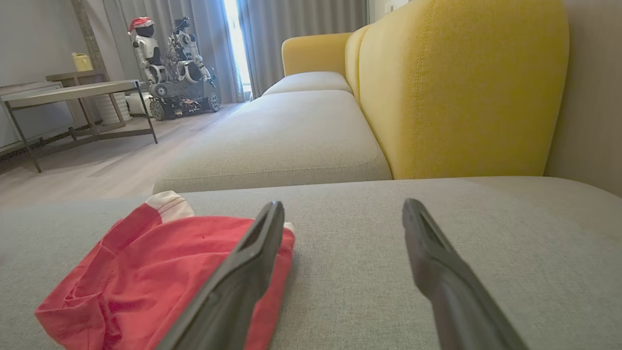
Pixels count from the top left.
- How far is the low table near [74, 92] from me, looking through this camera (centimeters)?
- That's 194.9 centimeters.
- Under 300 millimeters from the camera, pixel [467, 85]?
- No
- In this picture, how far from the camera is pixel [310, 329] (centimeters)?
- Roughly 22.0 centimeters.
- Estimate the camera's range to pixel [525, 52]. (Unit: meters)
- Estimated at 0.488 meters.
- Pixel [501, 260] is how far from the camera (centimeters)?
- 26.0 centimeters from the camera.
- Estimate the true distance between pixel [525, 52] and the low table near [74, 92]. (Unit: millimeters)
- 2372 millimeters
